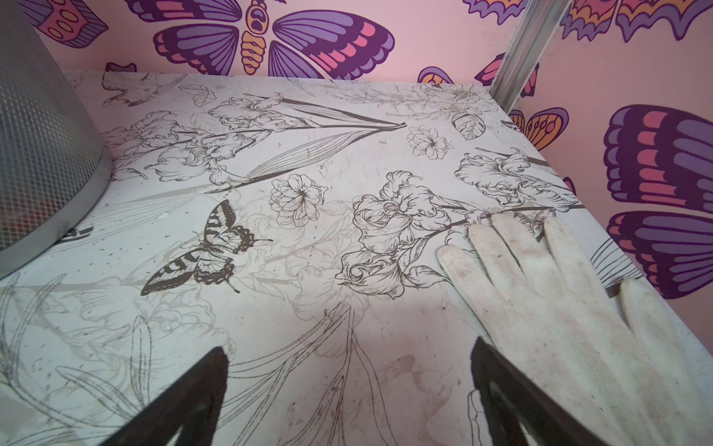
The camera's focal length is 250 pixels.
(1) Distance between end-effector fingertips and the white work glove at (612, 370)?
Solution: 18.5 centimetres.
